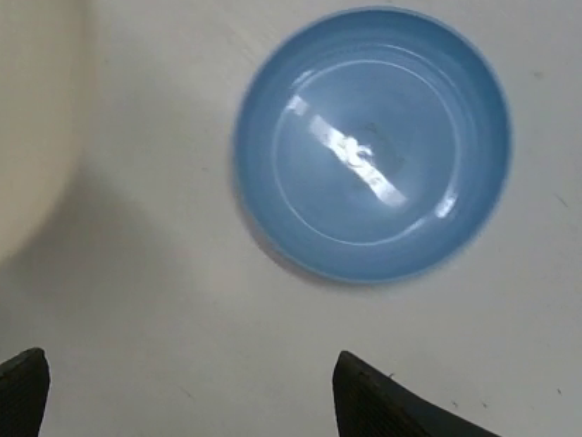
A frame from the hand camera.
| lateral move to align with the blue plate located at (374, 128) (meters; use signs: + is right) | +0.127 |
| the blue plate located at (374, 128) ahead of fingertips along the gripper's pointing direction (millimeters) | 285 |
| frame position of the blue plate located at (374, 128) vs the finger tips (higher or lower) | higher |
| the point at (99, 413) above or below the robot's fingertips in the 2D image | below |
